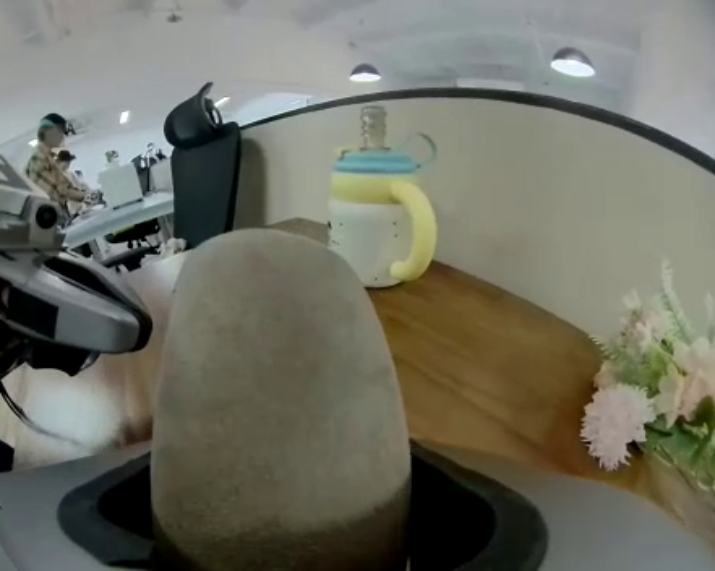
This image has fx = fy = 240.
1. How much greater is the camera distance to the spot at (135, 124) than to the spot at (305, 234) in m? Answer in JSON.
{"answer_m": 2.386}
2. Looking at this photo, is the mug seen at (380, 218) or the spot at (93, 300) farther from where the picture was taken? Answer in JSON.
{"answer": "mug seen at (380, 218)"}
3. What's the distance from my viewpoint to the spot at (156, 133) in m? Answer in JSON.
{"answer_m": 3.278}
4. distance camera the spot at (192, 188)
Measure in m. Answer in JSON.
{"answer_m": 0.733}
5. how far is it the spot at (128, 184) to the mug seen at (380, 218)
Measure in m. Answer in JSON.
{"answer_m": 1.769}
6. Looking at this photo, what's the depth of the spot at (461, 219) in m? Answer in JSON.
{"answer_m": 0.386}
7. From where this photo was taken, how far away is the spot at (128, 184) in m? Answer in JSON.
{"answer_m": 1.106}
